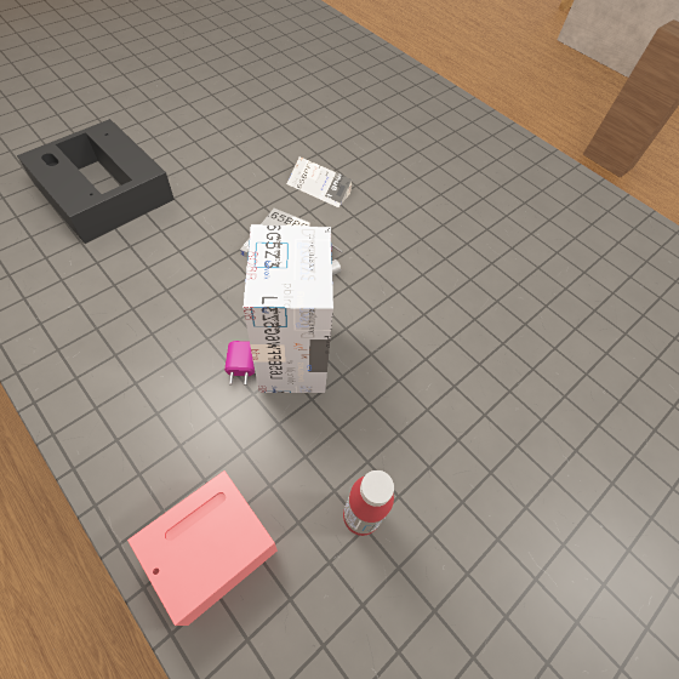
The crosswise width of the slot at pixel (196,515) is 0.012 m.
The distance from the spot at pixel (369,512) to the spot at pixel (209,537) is 0.164 m.
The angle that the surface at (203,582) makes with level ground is 0 deg.
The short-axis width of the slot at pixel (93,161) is 0.052 m.
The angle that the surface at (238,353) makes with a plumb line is 89 deg.
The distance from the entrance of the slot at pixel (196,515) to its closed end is 0.005 m.
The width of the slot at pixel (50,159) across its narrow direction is 0.018 m.
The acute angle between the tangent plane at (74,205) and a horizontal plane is 0 deg.
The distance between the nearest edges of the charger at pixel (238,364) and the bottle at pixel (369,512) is 0.195 m.
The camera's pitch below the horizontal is 58 deg.
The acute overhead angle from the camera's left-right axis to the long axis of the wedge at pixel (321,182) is 30 deg.
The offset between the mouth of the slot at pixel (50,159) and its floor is 0.019 m.
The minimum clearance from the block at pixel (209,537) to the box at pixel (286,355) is 0.121 m.
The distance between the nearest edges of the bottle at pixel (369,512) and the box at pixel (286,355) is 0.140 m.
